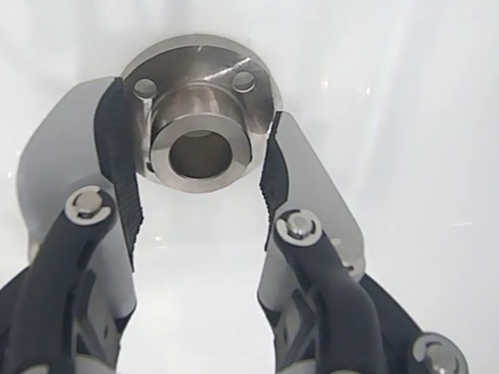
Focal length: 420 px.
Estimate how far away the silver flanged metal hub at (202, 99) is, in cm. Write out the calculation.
Actual size ≈ 4.9 cm
Edges: (193, 35), (216, 189)
Apparent size = √((216 − 193)² + (189 − 35)²) = 156 px
Distance from the camera = focal length × actual size ÷ apparent size = 420 × 4.9 ÷ 156 = 13.2 cm
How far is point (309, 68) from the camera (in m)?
0.136
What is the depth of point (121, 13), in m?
0.121
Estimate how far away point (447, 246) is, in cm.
19.8
